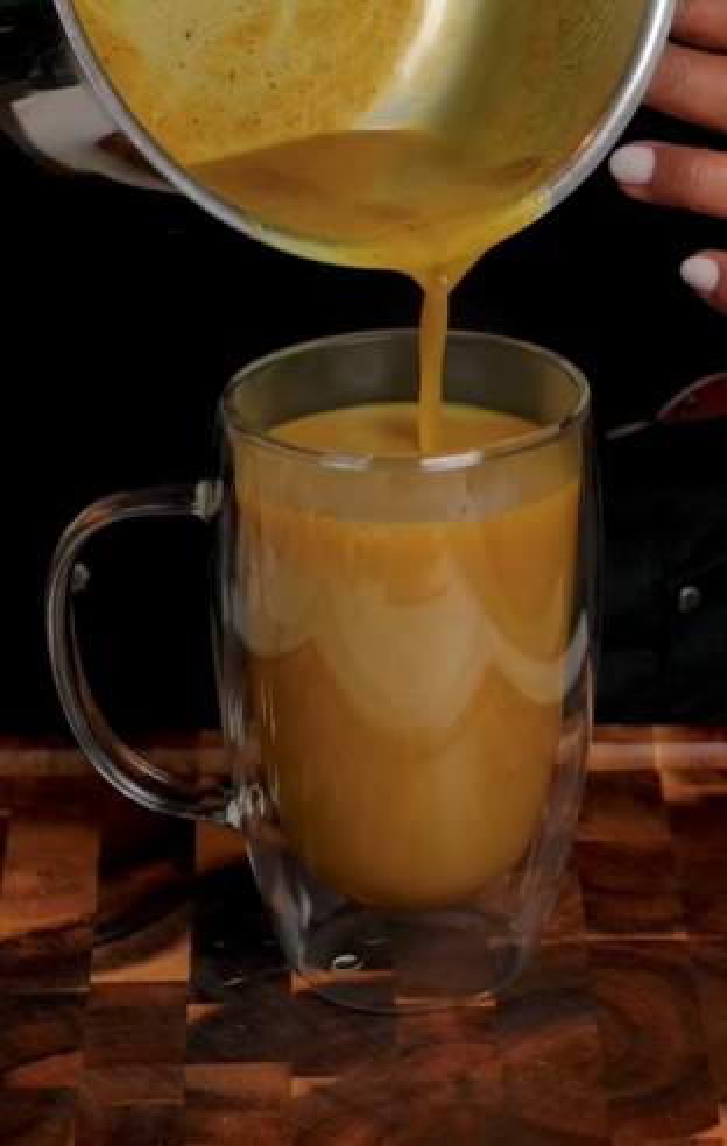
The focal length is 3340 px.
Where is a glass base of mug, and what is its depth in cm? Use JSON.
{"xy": [390, 942], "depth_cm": 78.4}
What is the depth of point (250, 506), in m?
0.741
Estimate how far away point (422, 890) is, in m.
0.764
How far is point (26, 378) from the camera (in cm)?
90.4
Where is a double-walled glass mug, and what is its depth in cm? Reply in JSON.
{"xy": [387, 667], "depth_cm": 73.3}
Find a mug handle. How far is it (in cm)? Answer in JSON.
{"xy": [75, 676], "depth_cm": 76.3}
